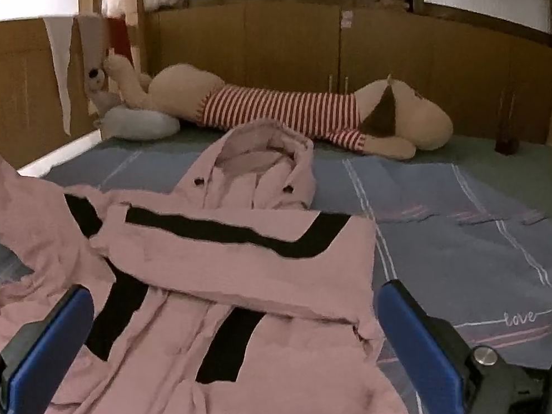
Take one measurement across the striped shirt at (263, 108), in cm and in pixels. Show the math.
Real size ~ 49.6 cm
Edge pixels: (206, 99), (358, 123)
Size in pixels = sqrt((358 - 206)**2 + (123 - 99)**2) = 154 px
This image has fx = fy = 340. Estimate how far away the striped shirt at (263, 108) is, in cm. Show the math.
Depth = focal length * real size / size in pixels = 340 * 49.6 / 154 = 109.5 cm
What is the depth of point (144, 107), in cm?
112.1
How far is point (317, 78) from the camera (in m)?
1.278
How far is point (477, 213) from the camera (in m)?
0.611
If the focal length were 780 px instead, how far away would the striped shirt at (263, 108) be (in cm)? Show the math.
Depth = focal length * real size / size in pixels = 780 * 49.6 / 154 = 251.2 cm
